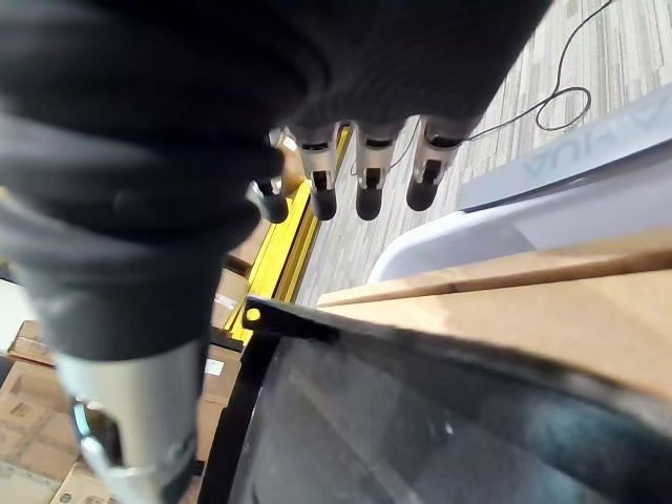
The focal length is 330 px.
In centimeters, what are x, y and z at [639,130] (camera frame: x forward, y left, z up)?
(18.0, -17.8, 7.7)

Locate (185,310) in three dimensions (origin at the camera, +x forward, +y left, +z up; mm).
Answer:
(86, 35, -11)

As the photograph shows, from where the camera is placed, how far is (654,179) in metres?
0.185

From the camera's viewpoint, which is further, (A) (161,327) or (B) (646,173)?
(B) (646,173)

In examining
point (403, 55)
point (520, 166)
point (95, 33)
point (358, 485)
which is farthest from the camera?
point (520, 166)

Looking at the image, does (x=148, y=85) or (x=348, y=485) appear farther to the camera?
(x=348, y=485)

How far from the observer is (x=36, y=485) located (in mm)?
1057

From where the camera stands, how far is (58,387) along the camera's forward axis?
1.354 metres

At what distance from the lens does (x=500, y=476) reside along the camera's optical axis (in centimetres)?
11.4

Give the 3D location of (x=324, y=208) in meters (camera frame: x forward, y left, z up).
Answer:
(0.233, -0.003, 0.043)

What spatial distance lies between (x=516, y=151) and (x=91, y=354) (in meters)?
1.076

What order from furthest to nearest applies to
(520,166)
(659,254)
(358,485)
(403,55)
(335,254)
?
(335,254) > (520,166) > (358,485) > (659,254) > (403,55)

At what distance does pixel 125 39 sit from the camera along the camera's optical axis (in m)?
0.052

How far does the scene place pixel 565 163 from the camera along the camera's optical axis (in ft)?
0.708

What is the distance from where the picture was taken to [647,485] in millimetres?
82

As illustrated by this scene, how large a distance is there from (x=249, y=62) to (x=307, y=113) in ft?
0.112

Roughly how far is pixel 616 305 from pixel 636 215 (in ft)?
0.432

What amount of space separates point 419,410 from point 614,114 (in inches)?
8.08

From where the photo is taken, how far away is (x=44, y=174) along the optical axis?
6.1 centimetres

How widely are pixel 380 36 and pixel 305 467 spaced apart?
242 mm

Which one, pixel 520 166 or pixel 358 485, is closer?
pixel 358 485

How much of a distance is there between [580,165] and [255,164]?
225 millimetres

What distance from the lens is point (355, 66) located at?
7.8 centimetres
